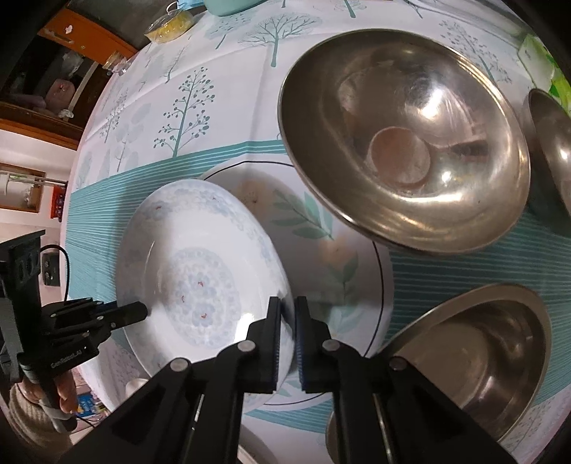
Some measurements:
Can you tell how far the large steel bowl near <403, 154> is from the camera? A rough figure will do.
About 10 cm.
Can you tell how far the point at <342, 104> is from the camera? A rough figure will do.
About 9 cm.
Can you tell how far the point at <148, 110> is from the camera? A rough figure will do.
About 21 cm.
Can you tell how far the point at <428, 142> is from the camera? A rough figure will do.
About 9 cm.
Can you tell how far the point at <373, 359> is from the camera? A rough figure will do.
About 7 cm.
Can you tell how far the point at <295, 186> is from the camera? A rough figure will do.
About 14 cm.
